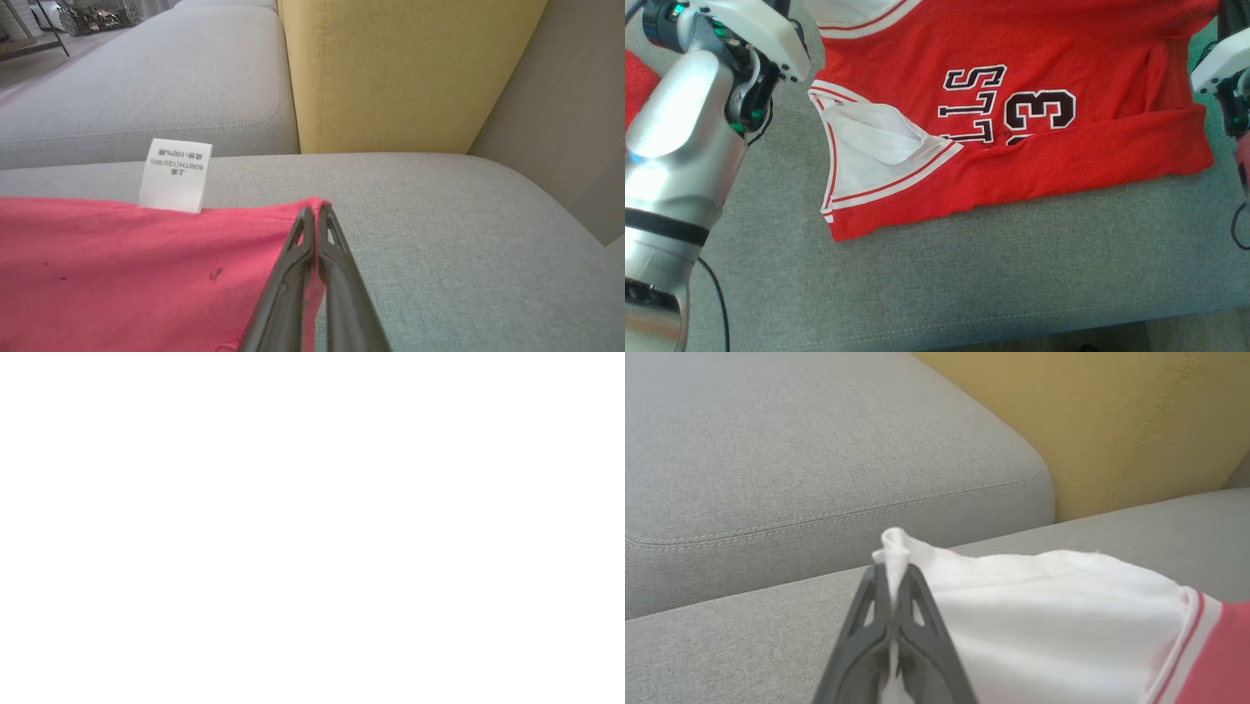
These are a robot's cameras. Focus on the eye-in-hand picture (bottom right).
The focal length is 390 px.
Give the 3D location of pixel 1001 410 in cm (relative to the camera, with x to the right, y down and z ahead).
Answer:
(10.8, -19.9, 69.1)

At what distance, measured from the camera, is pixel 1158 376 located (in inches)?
18.99

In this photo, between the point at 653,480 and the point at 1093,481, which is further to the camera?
the point at 1093,481

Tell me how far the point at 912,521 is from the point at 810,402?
0.219 m

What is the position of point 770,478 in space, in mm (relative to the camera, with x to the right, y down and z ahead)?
(-170, -51, 387)

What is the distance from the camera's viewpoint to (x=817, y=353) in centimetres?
65.9

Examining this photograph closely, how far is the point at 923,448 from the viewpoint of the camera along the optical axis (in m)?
0.484

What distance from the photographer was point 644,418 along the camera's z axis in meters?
0.437

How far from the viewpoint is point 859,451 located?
448 millimetres

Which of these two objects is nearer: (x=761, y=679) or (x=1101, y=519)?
(x=761, y=679)

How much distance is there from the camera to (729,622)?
0.787 ft

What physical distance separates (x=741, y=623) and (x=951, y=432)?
1.216 ft

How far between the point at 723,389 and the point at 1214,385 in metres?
0.607

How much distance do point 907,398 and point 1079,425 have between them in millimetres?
242

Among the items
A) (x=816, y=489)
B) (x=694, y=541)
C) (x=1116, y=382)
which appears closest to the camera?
(x=694, y=541)

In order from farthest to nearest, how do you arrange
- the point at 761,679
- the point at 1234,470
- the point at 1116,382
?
the point at 1234,470, the point at 1116,382, the point at 761,679

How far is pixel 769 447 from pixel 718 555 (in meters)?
0.139

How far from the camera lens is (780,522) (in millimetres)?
366

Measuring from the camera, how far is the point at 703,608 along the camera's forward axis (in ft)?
0.838

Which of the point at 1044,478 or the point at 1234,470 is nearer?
the point at 1044,478

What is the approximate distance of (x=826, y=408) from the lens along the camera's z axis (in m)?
0.500

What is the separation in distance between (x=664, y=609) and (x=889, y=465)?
0.888 feet

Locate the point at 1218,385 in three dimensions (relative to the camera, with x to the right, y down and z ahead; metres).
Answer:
(0.326, -0.166, 0.492)
